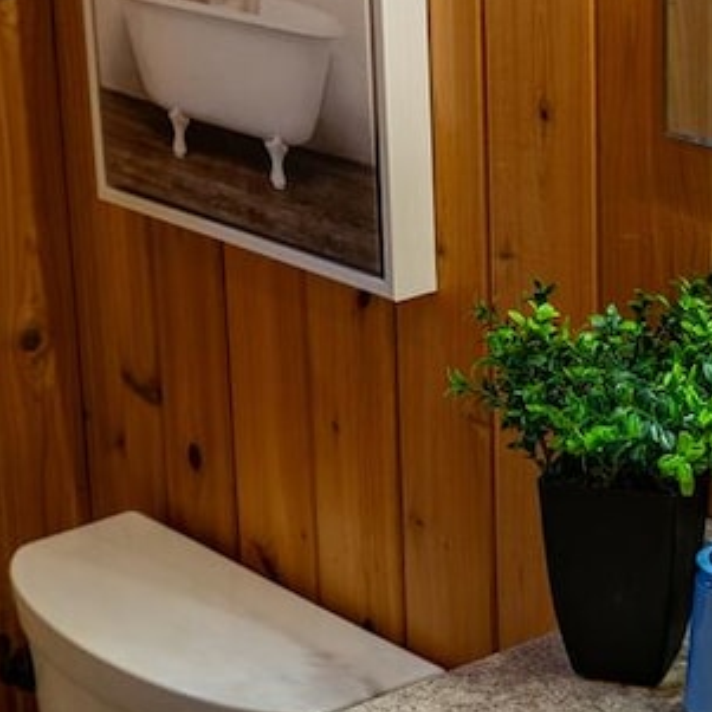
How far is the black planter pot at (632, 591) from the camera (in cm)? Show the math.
Edge pixels: (621, 477), (621, 686)
Real span ≈ 13.1 cm
Span in the image = 686 − 477 = 209 px
Focal length ≈ 2200 px
Distance = focal length × real span ÷ span in the image = 2200 × 13.1 ÷ 209 = 137.9 cm
